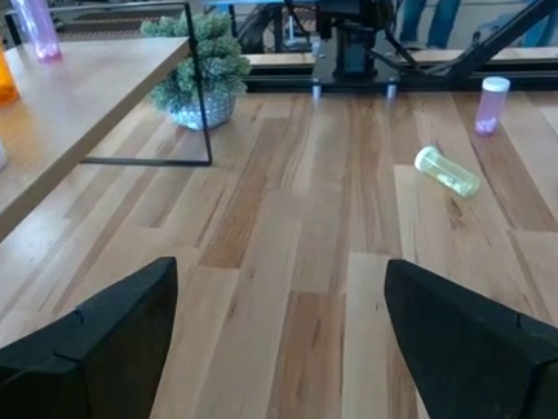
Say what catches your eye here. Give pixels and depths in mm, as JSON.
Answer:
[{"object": "pink bottle", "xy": [31, 18], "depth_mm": 352}]

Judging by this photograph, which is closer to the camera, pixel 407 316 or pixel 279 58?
pixel 407 316

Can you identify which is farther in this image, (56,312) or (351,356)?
(56,312)

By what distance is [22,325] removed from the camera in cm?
31.6

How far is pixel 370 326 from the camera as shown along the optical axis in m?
0.304

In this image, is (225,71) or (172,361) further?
(225,71)

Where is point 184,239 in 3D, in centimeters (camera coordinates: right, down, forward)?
(-9.0, 2.9, 38.9)

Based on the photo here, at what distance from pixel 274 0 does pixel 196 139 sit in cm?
125.3

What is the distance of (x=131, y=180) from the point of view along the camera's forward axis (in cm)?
47.6

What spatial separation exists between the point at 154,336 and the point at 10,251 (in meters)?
0.383

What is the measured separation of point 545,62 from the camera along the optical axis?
617 millimetres

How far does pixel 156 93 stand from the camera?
0.500 meters

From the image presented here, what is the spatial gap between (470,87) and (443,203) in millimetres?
283

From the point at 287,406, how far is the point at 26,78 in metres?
0.333

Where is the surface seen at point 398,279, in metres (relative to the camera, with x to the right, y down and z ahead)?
(0.028, 0.017, 0.102)

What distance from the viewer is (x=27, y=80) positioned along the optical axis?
335 millimetres

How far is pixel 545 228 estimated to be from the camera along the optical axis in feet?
1.229

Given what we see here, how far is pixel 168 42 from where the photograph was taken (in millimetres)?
393
